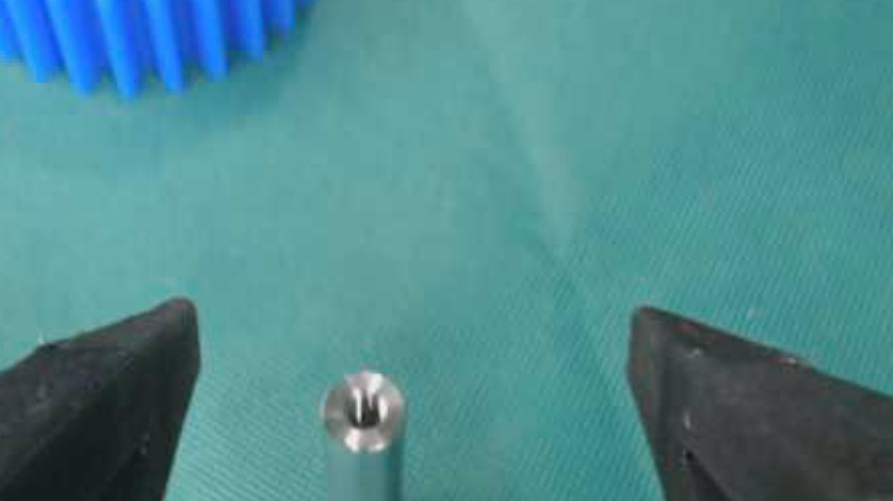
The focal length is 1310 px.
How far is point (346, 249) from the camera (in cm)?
25.0
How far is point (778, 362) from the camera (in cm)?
13.0
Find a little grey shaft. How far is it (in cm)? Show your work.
Location: (364, 413)
Edges: (328, 470), (401, 470)
Span in pixels = 401 - 328 = 73 px
Physical span ≈ 1.0 cm
Depth = focal length × physical span / span in pixels = 1310 × 1.0 / 73 = 17.9 cm
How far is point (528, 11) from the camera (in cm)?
28.4
